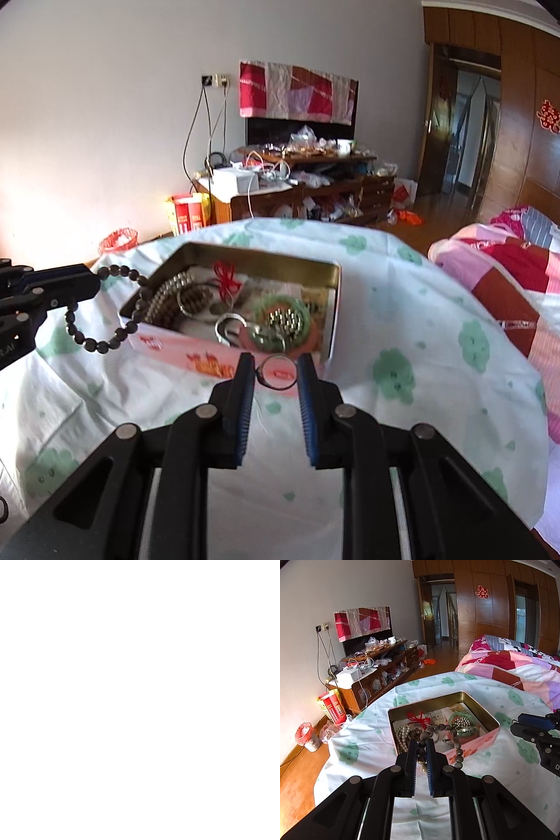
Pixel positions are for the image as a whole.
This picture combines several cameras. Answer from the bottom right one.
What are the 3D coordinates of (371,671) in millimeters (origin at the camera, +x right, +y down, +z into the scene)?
(-465, -283, 1210)

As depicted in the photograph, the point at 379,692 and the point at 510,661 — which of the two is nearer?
the point at 510,661

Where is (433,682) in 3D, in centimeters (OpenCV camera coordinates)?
(4.8, -5.8, 45.2)

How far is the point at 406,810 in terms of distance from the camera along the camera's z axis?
14.4 cm

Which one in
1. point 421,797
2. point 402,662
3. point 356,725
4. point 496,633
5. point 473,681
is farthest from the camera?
point 496,633

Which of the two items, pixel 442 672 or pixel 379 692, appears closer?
pixel 379 692

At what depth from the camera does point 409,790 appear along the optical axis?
63mm

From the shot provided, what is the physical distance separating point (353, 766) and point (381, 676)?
1.356 m

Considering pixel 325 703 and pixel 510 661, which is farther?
pixel 325 703

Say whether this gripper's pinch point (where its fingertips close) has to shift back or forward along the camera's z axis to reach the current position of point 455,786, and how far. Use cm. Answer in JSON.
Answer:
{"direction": "back", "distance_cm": 6.8}

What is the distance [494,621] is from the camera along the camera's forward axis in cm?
219.1

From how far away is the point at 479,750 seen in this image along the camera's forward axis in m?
0.225

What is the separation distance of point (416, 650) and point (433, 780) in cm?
219.1

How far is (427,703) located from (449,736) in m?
0.096

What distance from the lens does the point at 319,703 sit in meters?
1.047

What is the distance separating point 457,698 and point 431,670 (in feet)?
6.110

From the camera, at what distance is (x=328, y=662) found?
114.7cm

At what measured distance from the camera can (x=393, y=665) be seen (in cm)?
163.4

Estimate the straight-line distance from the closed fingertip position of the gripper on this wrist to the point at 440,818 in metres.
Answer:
0.129

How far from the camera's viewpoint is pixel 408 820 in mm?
128

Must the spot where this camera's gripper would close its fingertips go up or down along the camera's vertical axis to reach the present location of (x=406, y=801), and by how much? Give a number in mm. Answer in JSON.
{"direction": "down", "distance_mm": 110}

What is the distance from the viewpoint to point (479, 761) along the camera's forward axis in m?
0.209

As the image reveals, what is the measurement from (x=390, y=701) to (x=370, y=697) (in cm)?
101.9

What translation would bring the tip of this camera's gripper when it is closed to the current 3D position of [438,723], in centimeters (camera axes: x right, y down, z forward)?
(4.4, 1.1, 17.6)

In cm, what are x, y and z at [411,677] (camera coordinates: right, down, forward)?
(-13.3, -33.6, 195.8)

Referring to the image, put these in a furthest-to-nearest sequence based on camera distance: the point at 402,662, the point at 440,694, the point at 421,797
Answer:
the point at 402,662
the point at 440,694
the point at 421,797

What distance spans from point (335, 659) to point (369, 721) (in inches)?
52.32
